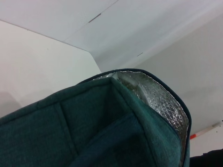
(1) which is nearer, pixel (50, 18) or pixel (211, 120)
Solution: pixel (50, 18)
(2) How far is pixel (54, 9) away from pixel (211, 117)?
Solution: 4 ft
(3) Please tell me the depth of pixel (202, 19) as seen from the camera.
Solution: 4 ft
(4) Is pixel (54, 9) nearer the camera than pixel (214, 38), or is it the reverse?
Solution: pixel (54, 9)
(5) So how far away from us is pixel (211, 117) in this picture?
Solution: 5 ft
